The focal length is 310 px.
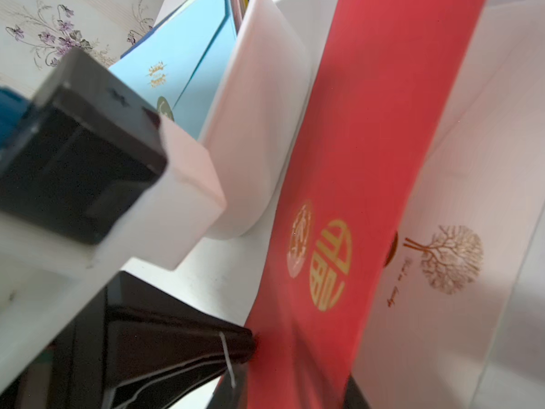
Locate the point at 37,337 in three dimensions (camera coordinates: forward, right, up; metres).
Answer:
(0.081, -0.061, -0.032)

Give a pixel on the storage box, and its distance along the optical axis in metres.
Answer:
[258,132], 0.173 metres

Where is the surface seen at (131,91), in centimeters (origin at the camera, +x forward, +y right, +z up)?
(8.1, -3.7, 2.8)

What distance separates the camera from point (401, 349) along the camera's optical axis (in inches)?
4.63

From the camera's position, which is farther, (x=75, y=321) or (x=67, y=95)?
(x=75, y=321)

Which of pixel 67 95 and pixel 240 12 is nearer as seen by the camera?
pixel 67 95

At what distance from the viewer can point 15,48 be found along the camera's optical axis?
58.6 cm

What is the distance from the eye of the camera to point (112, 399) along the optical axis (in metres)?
0.099

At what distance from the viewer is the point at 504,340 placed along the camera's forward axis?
0.096 metres

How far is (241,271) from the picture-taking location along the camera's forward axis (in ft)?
0.651

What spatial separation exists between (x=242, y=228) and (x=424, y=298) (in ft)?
0.368

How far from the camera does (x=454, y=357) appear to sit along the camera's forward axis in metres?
0.105

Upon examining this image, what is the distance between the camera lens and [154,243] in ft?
0.265

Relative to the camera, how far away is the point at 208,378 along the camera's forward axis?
0.482 feet

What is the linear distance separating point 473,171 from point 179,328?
13.1 cm

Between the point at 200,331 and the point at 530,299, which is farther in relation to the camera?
the point at 200,331

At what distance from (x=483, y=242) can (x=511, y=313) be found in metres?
0.023

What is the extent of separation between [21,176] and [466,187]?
5.41 inches
